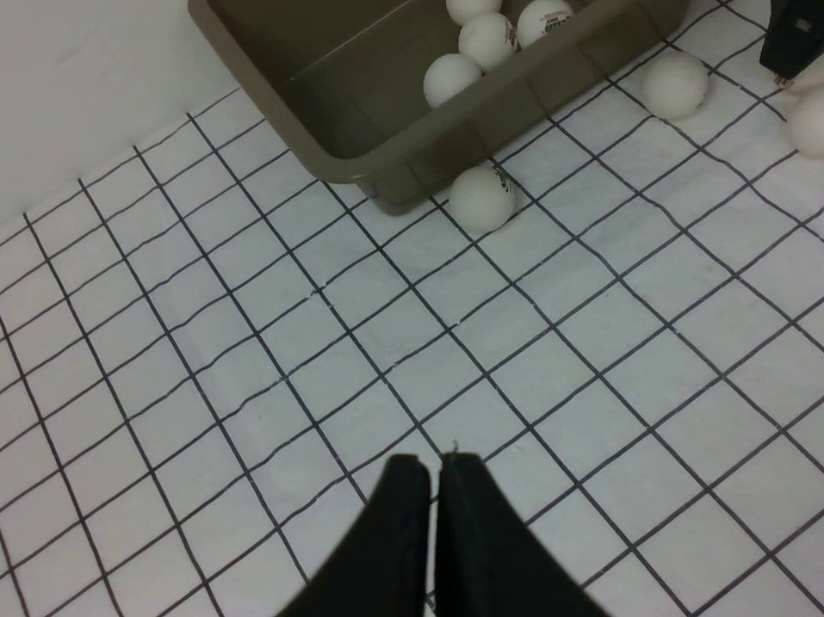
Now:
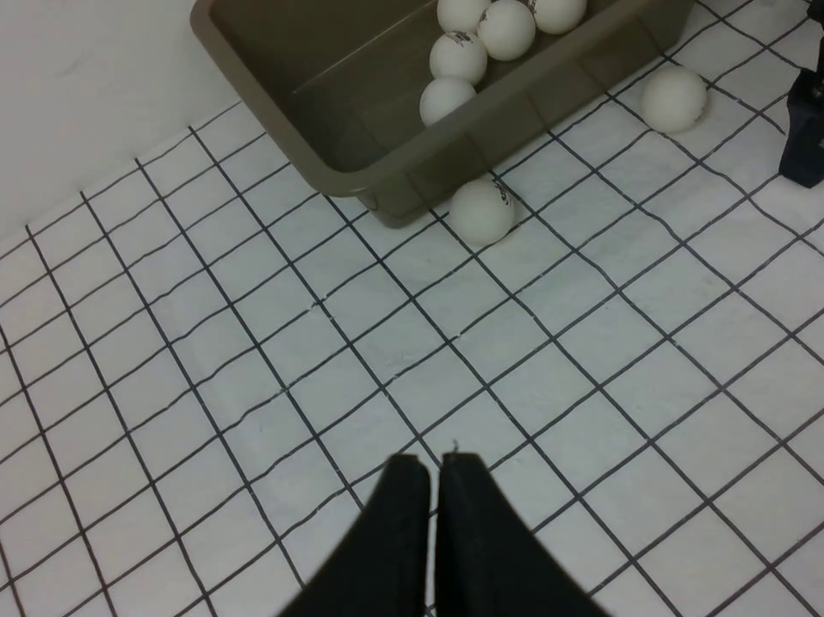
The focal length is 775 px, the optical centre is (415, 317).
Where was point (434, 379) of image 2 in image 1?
[433, 367]
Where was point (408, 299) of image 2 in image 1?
[408, 287]
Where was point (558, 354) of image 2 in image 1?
[558, 342]
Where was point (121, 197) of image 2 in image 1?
[119, 185]
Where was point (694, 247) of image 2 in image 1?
[695, 234]
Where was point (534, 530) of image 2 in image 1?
[532, 519]
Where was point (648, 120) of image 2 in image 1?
[650, 107]
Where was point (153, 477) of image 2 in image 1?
[152, 465]
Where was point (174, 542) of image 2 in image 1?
[173, 530]
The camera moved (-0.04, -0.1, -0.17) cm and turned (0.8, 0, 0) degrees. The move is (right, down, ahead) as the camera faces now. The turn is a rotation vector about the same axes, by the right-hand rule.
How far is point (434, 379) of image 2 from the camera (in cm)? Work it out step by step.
In image 1: (433, 367)
Lens distortion: small
With the camera's turn undone = (433, 367) rotated by (-0.8, 0, 0) degrees = (433, 378)
Shift in x = 433 − 434 = -1 px, too small to triangulate
Depth ≈ 44.7 cm
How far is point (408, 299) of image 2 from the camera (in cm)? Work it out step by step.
In image 1: (408, 287)
Lens distortion: small
With the camera's turn undone = (408, 287) rotated by (-0.8, 0, 0) degrees = (408, 298)
Shift in y = 298 − 299 = -1 px, too small to triangulate
Depth ≈ 47.8 cm
